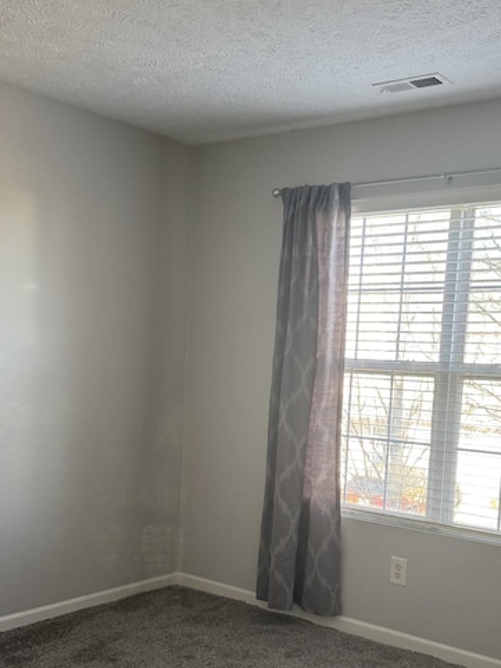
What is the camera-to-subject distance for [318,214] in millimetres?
3962

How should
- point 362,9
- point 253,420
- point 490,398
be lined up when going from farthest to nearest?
point 253,420
point 490,398
point 362,9

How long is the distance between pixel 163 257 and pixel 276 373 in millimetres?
981

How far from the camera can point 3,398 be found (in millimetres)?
3680

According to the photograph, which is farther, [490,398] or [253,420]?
[253,420]

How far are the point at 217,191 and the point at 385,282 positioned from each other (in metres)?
1.21

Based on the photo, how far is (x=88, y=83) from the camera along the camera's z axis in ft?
12.1

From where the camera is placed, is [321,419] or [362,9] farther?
[321,419]

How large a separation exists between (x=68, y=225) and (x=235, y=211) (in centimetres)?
93

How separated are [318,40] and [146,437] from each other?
2.26 meters

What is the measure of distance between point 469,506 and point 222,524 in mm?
1470

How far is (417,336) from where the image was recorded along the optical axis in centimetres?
369

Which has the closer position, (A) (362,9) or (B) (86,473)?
(A) (362,9)

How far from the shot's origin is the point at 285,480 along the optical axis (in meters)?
3.91

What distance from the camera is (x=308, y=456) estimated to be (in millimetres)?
3875

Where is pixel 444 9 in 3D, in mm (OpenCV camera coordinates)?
(635, -1047, 2702)

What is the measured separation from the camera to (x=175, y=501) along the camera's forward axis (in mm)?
4505

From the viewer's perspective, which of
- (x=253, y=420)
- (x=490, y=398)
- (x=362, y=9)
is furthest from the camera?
(x=253, y=420)

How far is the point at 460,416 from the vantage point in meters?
3.52

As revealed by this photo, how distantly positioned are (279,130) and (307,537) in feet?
6.89

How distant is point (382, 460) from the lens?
12.3 ft

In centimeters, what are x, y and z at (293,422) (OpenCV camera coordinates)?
(22, 44, 392)

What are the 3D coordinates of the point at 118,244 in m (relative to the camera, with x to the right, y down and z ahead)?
(-0.68, -0.46, 4.22)
